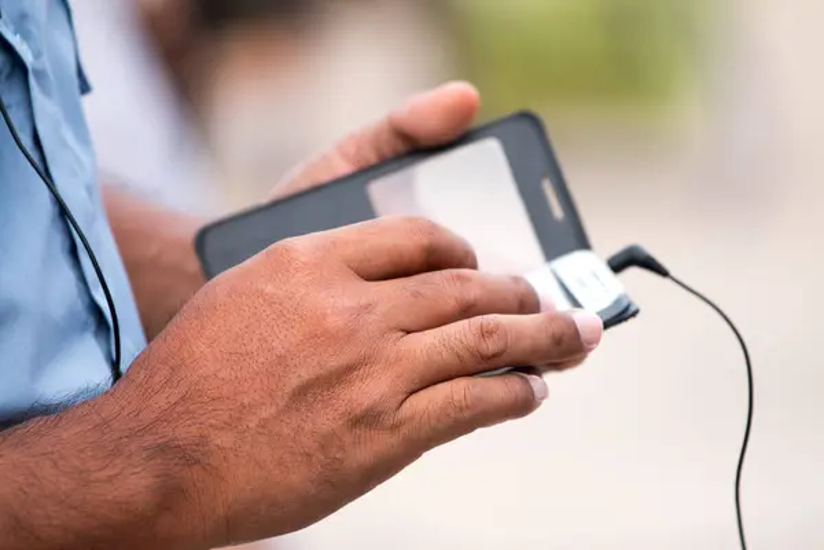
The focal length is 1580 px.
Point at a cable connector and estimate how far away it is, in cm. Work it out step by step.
Position in the image: (636, 261)
Edges: (611, 257), (668, 270)
Span in pixels = √((668 - 611)² + (270 - 257)²) = 58 px
True span ≈ 2.0 cm
Depth = focal length × true span / span in pixels = 1580 × 2.0 / 58 = 54.5 cm
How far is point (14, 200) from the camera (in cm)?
48.6
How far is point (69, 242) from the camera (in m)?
0.501
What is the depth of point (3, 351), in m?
0.472
